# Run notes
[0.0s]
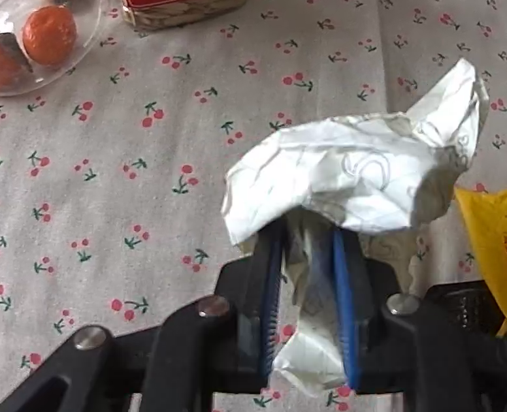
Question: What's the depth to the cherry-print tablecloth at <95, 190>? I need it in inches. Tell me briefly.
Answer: Its depth is about 8.3 in.

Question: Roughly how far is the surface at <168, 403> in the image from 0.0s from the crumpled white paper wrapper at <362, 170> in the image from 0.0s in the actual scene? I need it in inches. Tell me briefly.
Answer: Around 2.6 in.

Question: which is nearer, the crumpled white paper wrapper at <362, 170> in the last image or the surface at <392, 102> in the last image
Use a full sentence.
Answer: The crumpled white paper wrapper at <362, 170> in the last image is closer to the camera.

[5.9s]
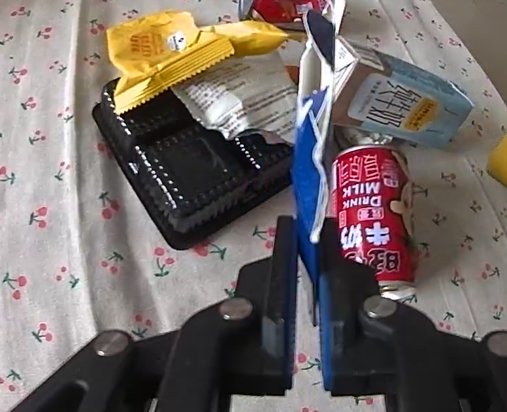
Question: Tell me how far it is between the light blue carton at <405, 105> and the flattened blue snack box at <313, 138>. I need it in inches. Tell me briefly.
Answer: Looks like 6.6 in.

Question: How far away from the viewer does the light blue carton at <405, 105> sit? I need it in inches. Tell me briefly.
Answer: I'd say 9.7 in.

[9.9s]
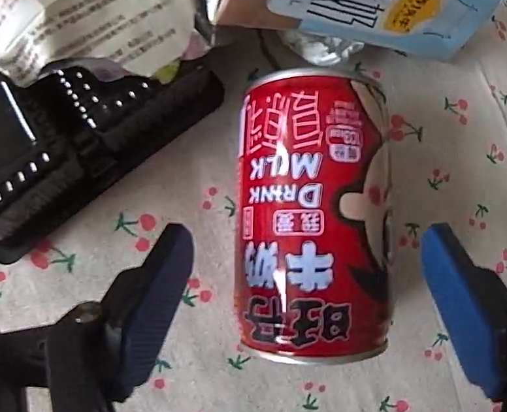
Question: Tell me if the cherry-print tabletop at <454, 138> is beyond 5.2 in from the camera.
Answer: Yes.

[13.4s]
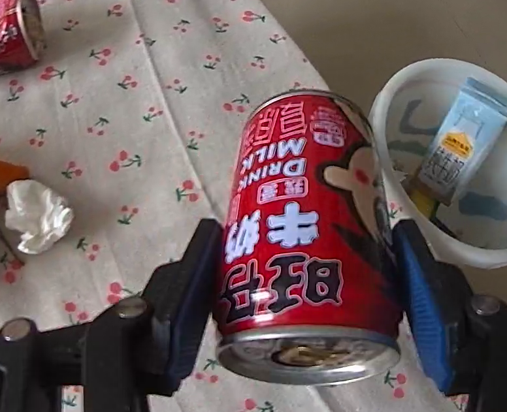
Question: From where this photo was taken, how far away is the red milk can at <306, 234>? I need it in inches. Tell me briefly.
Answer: 3.8 in from the camera.

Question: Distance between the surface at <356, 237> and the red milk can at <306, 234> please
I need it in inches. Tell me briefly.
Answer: roughly 0.5 in

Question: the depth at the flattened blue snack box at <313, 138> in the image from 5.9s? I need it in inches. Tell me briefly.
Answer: 4.2 in, roughly.

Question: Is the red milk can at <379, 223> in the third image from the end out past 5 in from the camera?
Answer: Yes.

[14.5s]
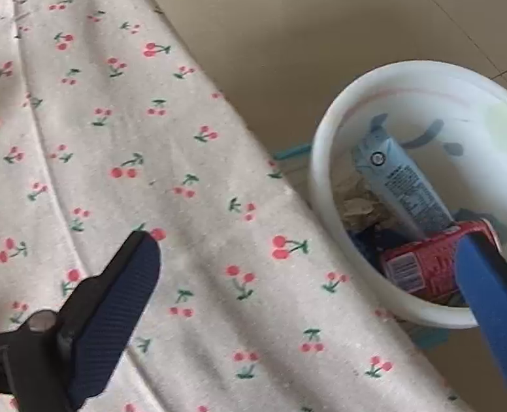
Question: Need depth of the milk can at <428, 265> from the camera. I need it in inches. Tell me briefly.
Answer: About 10.5 in.

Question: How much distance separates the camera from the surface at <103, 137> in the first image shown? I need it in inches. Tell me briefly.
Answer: Roughly 8.7 in from the viewpoint.

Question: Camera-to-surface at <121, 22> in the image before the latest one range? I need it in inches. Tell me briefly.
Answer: It's about 10.1 in away.

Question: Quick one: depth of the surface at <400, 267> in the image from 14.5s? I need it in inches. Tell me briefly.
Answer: The depth is 10.9 in.

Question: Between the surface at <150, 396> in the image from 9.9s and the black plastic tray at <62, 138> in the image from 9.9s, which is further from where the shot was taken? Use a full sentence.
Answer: The surface at <150, 396> in the image from 9.9s lies farther out.

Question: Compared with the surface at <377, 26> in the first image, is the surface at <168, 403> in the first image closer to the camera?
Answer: Yes.

